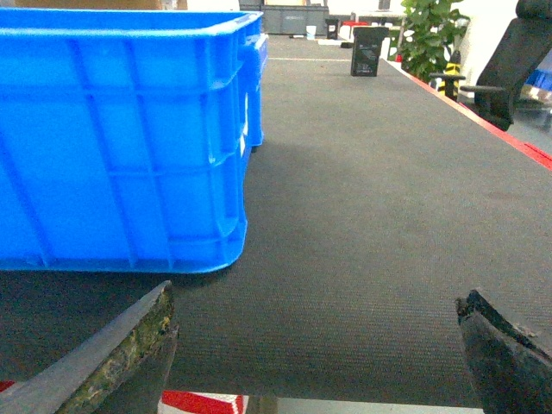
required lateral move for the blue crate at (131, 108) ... left
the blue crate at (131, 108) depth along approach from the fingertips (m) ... 0.126
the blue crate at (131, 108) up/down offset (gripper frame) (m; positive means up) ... 0.023
